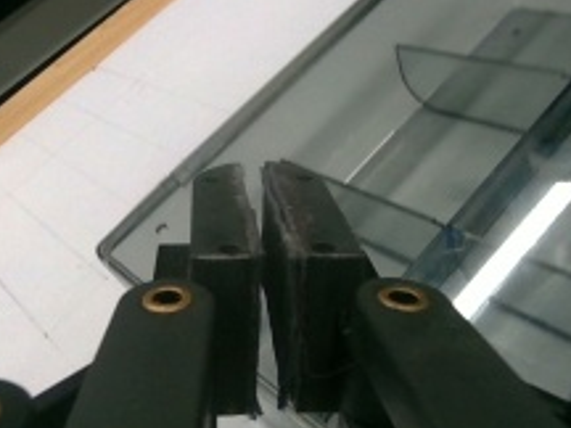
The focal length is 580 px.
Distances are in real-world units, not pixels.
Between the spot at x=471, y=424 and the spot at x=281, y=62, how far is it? They're about 23.2 centimetres apart.
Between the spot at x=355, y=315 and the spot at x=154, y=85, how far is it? They're about 24.5 centimetres apart.
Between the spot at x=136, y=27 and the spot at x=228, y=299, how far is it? They're about 36.3 centimetres apart.
